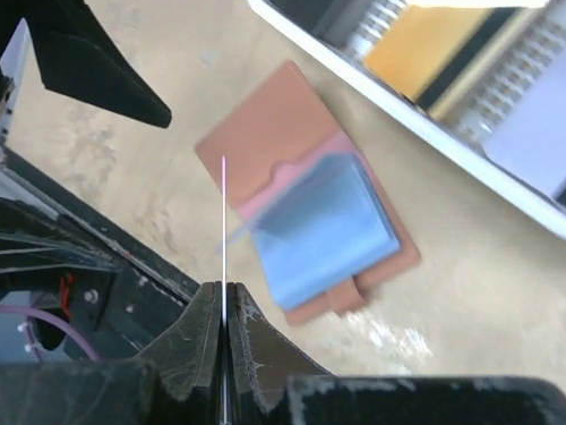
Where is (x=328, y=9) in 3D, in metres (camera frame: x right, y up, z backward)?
(0.028, 0.128, -0.314)

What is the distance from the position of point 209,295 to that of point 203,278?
28.9 centimetres

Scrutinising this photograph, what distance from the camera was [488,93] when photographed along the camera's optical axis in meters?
0.263

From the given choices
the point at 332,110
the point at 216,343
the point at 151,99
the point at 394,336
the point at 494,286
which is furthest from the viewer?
the point at 332,110

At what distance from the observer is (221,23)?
1.354 ft

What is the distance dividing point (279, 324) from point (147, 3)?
1.092 feet

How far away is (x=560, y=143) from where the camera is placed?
0.777 ft

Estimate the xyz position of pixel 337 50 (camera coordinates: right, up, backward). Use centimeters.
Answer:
(3.6, 10.8, -33.4)

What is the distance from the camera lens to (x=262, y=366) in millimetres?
81

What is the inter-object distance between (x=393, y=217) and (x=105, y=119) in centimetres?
33.1

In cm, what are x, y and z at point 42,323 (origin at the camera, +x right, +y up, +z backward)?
(-27.0, -12.5, -52.6)

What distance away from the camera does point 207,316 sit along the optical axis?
10.8 centimetres

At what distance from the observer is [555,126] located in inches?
9.41

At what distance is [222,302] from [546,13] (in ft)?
0.741

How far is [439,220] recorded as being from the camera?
302 mm

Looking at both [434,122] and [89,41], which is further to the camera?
[434,122]

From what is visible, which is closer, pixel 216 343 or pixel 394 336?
pixel 216 343

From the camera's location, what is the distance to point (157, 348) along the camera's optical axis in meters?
0.088

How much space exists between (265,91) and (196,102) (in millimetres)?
105

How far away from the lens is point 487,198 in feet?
0.941

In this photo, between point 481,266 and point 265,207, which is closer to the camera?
point 481,266

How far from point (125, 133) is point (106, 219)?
90 millimetres

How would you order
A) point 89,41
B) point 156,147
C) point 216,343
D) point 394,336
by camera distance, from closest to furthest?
point 216,343, point 89,41, point 394,336, point 156,147
